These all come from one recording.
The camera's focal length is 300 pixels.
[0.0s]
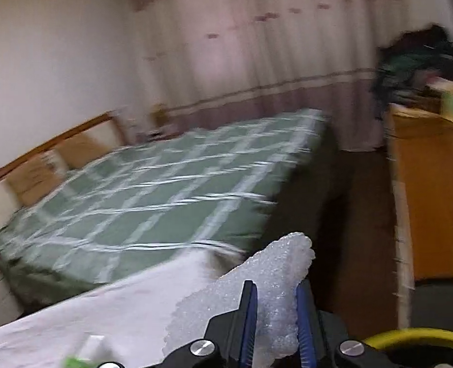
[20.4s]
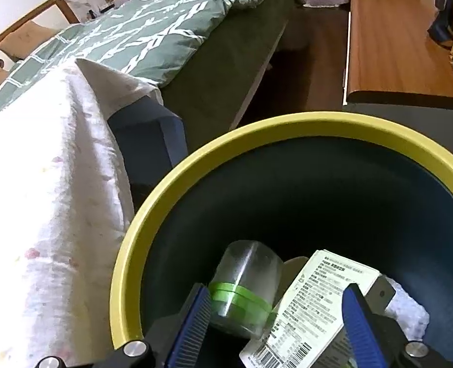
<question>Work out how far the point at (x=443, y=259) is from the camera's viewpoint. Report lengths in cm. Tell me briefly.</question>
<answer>Approximately 16 cm.</answer>
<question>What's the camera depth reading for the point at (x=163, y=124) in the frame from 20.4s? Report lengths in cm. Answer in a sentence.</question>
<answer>The point at (x=163, y=124) in the frame from 20.4s sits about 47 cm away.</answer>
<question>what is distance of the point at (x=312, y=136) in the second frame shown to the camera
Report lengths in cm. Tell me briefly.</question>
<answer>Looks like 22 cm.</answer>
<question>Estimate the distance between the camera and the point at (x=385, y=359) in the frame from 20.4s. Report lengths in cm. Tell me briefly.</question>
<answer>About 6 cm from the camera.</answer>
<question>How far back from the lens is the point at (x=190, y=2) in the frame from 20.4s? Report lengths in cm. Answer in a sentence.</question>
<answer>It's roughly 114 cm from the lens.</answer>
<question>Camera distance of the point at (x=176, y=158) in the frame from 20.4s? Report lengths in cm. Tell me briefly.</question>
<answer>Depth: 53 cm.</answer>
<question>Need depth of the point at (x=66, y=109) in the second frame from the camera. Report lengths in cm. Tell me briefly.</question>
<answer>About 26 cm from the camera.</answer>
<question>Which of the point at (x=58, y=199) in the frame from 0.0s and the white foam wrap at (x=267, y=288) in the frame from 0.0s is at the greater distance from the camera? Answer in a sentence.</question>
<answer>The more distant is the point at (x=58, y=199) in the frame from 0.0s.</answer>
